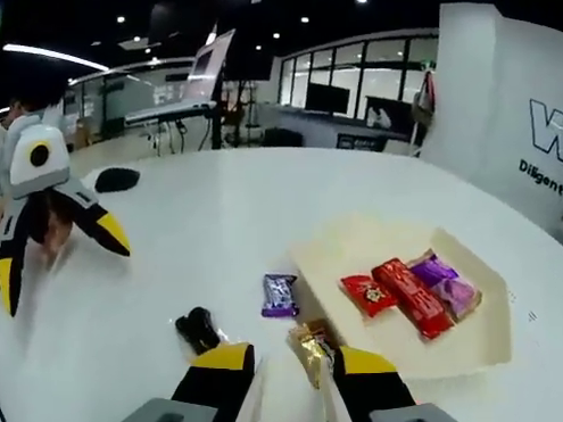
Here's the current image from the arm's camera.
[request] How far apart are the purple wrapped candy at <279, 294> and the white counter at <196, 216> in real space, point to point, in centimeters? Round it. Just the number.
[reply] 17
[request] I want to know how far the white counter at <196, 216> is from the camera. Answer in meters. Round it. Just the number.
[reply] 0.29
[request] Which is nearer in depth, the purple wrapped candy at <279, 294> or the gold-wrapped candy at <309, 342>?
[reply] gold-wrapped candy
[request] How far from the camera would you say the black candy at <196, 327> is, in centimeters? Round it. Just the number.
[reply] 14
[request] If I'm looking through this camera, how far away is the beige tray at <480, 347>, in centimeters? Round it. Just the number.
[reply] 13
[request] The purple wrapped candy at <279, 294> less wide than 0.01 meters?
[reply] no
